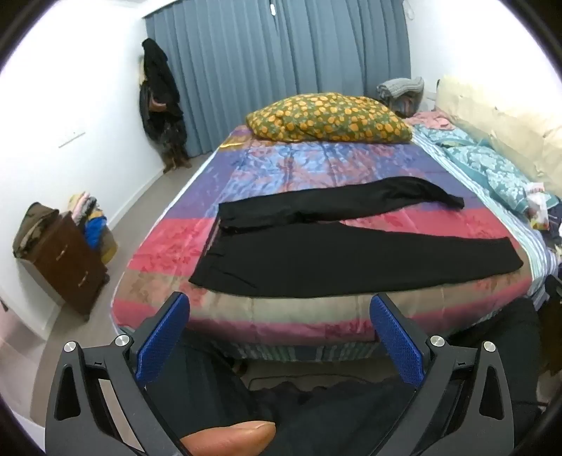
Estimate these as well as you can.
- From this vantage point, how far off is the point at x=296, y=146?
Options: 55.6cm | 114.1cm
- 114.1cm
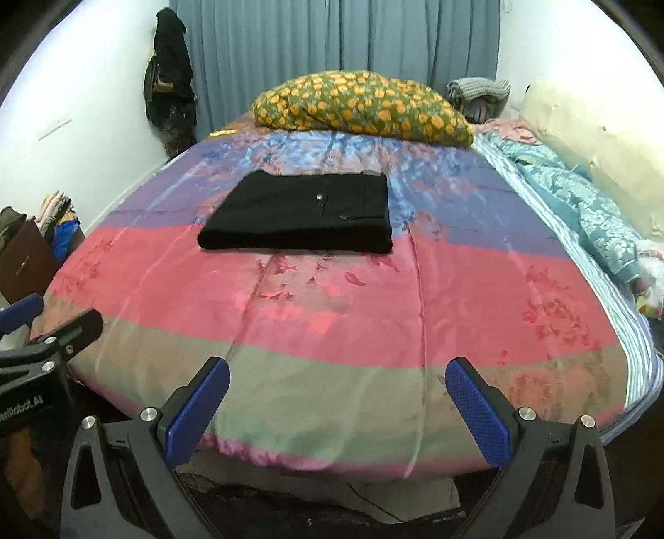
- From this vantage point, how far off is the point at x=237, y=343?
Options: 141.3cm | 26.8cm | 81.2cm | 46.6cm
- 26.8cm
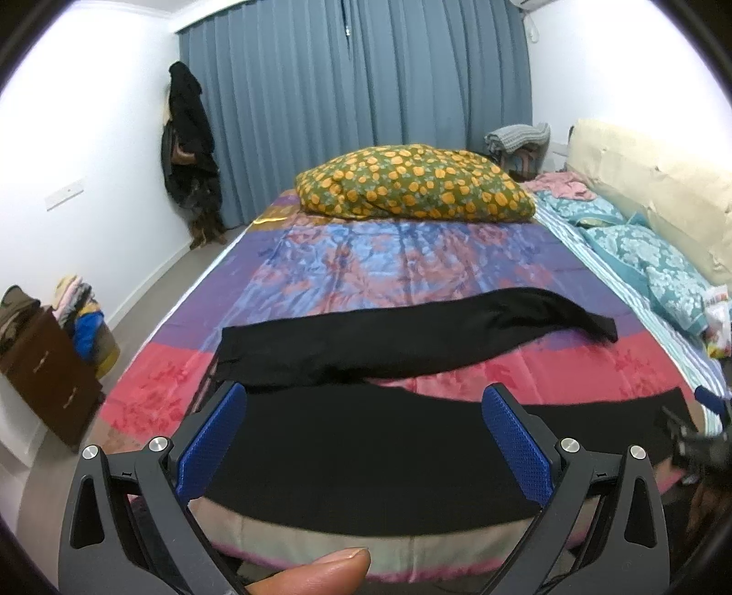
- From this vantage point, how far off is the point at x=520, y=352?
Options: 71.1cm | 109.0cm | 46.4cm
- 46.4cm
